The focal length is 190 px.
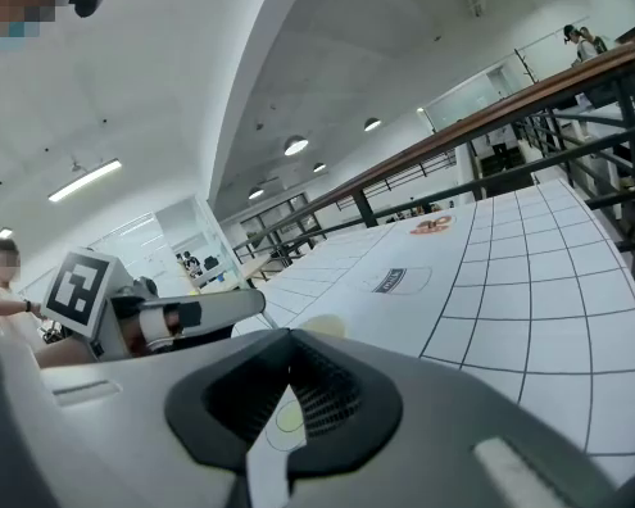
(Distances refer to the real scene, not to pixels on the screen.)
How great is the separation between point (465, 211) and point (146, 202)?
13.611 ft

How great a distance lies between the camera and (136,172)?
2.455 meters

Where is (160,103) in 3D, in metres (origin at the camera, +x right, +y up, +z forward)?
(-2.322, 2.275, 1.852)

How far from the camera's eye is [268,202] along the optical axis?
210.80 inches

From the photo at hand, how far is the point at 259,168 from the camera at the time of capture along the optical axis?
196.84 inches

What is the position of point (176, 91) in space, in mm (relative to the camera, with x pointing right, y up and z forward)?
(-2067, 2439, 1865)

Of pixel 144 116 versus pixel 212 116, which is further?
pixel 144 116

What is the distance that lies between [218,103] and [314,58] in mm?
2386

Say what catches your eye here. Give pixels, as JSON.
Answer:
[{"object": "cup", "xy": [323, 326]}, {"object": "railing", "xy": [494, 128]}]

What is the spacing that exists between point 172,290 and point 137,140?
277.2cm

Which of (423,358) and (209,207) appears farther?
(209,207)

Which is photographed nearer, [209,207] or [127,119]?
[127,119]

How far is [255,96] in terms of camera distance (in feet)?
8.513

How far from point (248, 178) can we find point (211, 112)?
11.646 feet

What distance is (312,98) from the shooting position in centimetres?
349.7

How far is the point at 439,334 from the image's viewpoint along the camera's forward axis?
0.227 m

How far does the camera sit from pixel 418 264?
15.93 inches

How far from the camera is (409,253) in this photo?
472 millimetres
